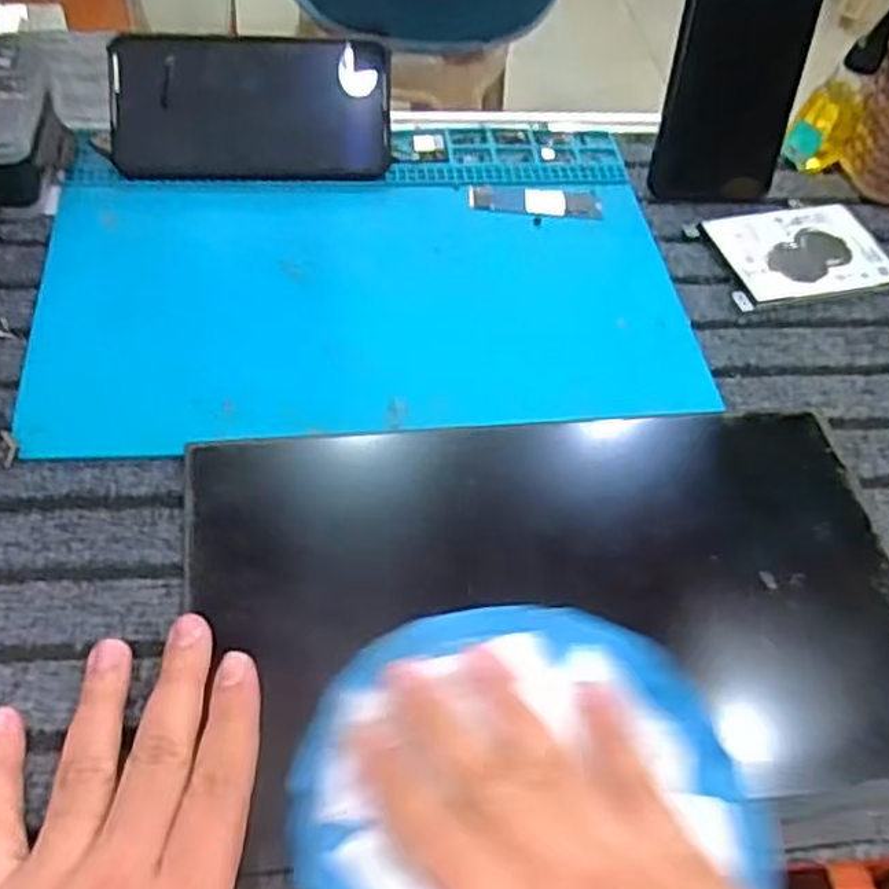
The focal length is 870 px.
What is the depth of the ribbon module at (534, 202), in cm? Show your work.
Opposite edges: (467, 199), (601, 206)
Physical span across the line of sight: about 8.0 cm
Apparent span = sqrt((601 - 467)^2 + (206 - 199)^2) = 134 px
Distance from the camera = focal length * physical span / apparent span = 870 * 8.0 / 134 = 51.9 cm
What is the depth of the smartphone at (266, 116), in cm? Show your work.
Opposite edges: (111, 107), (389, 107)
Physical span across the line of sight: about 16.1 cm
Apparent span = 389 - 111 = 278 px
Distance from the camera = focal length * physical span / apparent span = 870 * 16.1 / 278 = 50.4 cm
